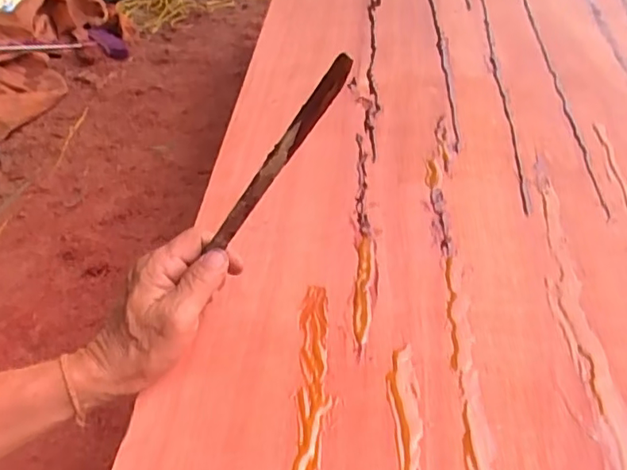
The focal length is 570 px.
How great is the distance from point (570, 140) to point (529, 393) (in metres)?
0.348

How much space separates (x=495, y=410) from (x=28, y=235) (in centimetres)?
186.8

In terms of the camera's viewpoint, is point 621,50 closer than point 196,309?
No

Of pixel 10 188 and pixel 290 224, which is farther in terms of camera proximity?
pixel 10 188

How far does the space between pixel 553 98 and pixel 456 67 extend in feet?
0.443

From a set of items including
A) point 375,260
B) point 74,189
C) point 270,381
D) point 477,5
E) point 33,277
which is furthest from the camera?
point 74,189

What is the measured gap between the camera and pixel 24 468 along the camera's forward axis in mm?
1282

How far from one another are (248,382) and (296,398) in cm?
3.7

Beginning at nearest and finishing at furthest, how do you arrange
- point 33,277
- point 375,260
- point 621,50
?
point 375,260
point 621,50
point 33,277

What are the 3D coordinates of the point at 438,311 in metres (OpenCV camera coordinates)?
(0.099, 0.061, 0.455)

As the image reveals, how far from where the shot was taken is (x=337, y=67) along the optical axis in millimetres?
328

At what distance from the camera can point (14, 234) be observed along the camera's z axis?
6.405 feet

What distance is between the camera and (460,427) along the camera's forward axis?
0.386 meters

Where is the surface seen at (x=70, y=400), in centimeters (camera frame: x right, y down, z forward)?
(-15.8, 10.8, 37.2)

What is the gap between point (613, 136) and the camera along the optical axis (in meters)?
0.655

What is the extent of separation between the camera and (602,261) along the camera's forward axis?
0.497 m

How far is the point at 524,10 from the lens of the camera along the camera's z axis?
922 millimetres

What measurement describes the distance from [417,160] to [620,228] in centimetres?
20.4

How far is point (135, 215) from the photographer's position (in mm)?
2095

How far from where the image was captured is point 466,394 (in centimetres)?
40.3

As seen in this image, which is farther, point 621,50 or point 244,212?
point 621,50

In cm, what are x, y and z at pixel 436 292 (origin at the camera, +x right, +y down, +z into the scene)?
(10.2, 4.7, 47.1)

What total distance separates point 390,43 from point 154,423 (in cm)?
63.3
